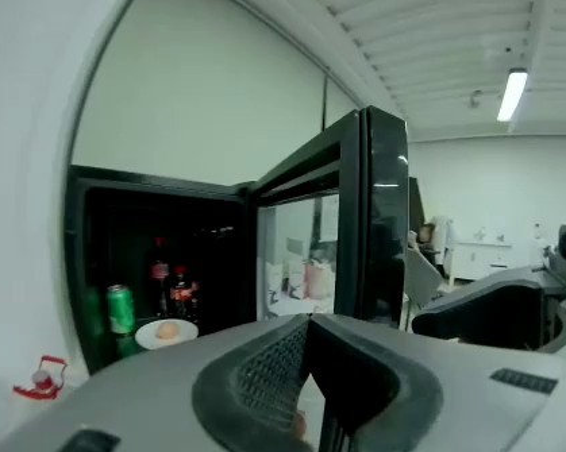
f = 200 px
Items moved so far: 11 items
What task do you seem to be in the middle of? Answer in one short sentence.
I seem to be putting items into or taking them out of an open dark cabinet.

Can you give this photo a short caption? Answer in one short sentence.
A robot gripper faces an open black compartment holding drinks and a plate.

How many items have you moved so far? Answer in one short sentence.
I have moved 11 items so far.

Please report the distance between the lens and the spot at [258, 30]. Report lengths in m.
around 1.24 m

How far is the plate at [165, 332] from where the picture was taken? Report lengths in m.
around 0.54 m

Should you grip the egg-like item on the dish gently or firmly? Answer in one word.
Gently

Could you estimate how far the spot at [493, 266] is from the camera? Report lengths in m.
around 2.34 m

